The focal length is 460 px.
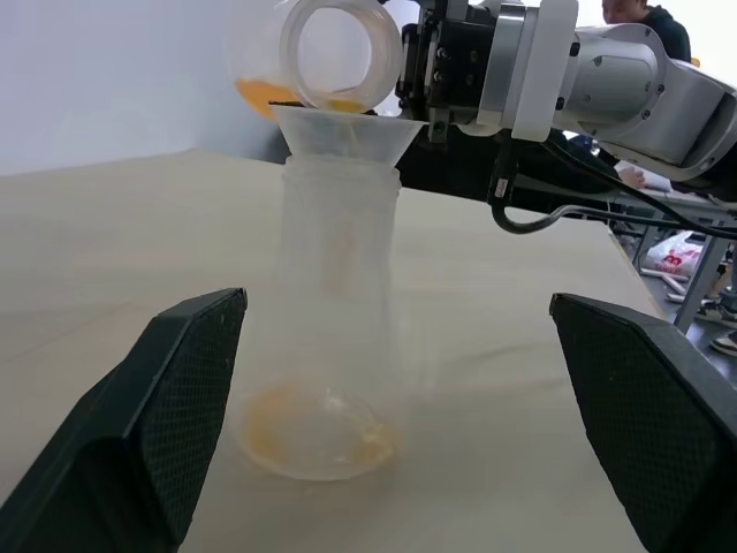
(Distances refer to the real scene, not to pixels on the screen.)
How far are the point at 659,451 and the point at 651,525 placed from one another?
0.01m

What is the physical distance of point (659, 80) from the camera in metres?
0.23

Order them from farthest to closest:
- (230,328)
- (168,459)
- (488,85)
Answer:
1. (488,85)
2. (230,328)
3. (168,459)

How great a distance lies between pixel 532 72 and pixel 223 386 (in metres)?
0.18

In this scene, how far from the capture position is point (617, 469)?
0.242 feet

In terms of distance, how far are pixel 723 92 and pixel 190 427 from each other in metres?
0.30

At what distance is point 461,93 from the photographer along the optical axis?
0.20 metres

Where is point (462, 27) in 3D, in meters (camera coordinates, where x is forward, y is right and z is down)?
(0.195, 0.041, -0.109)

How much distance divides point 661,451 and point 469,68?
0.18 m

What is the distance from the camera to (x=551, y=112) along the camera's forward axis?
0.20 m

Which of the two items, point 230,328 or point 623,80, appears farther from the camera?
point 623,80

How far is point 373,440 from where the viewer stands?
23.0cm

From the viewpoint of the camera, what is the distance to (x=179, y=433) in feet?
0.22

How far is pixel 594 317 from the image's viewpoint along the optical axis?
0.280 feet

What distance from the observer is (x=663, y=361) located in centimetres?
6.5

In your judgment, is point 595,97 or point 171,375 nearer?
point 171,375

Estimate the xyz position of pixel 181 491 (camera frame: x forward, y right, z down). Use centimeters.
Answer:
(6.7, -2.8, 3.2)

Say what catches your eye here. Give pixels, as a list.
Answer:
- funnel [347, 129]
- bottle [328, 347]
